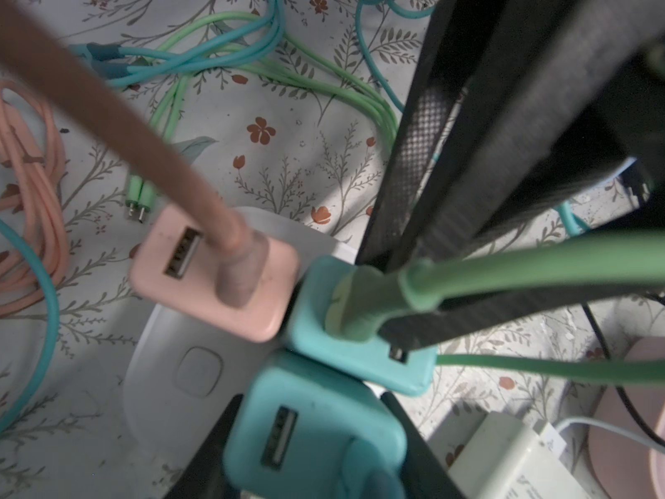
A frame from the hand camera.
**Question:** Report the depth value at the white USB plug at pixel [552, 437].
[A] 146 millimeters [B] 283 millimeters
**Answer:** A

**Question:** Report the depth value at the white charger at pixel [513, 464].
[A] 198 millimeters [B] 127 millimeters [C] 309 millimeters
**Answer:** B

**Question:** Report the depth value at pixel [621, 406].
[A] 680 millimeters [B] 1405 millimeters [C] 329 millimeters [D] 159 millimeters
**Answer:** D

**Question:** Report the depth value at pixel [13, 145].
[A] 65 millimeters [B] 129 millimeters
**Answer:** B

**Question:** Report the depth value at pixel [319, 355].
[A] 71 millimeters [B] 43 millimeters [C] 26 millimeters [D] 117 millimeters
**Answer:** A

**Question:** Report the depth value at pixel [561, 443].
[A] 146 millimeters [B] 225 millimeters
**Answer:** A

